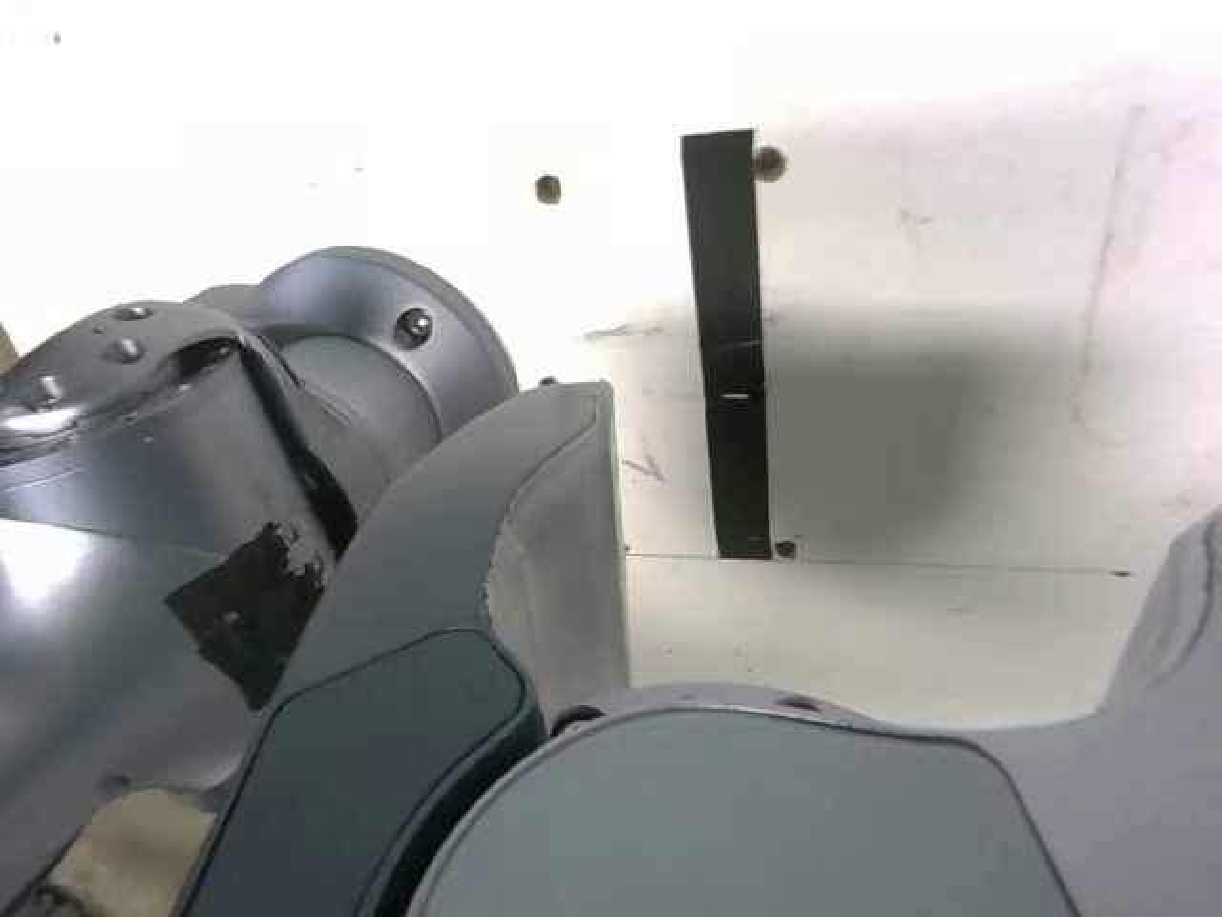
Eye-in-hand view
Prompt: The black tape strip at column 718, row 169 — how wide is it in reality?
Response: 2.0 cm

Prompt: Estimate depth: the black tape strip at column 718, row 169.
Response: 20.8 cm

